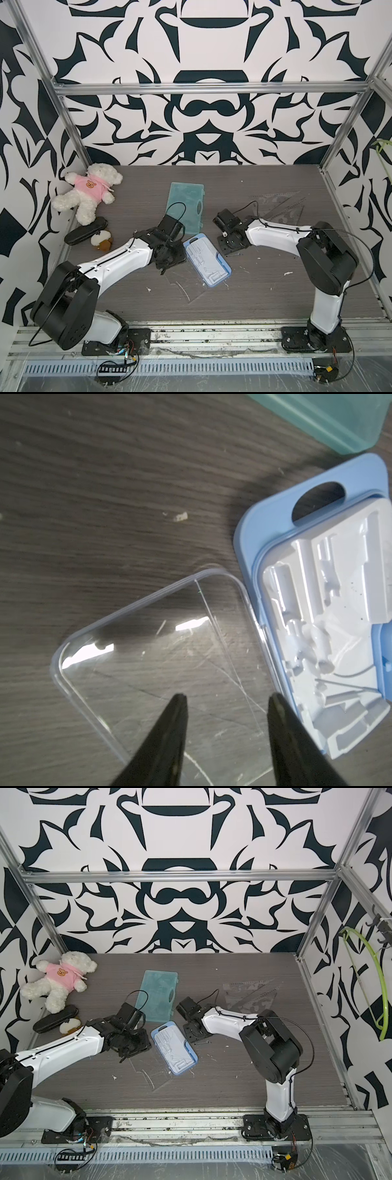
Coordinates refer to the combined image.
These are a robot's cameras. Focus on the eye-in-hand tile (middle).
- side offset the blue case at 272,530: right 1.0 inches
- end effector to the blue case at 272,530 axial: 2.1 inches
